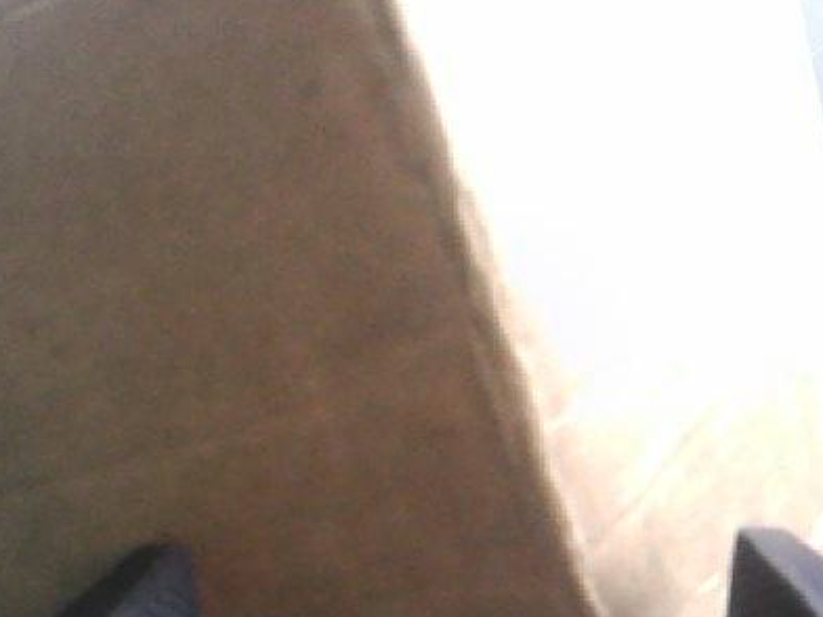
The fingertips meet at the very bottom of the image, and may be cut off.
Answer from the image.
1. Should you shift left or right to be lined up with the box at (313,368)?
Left.
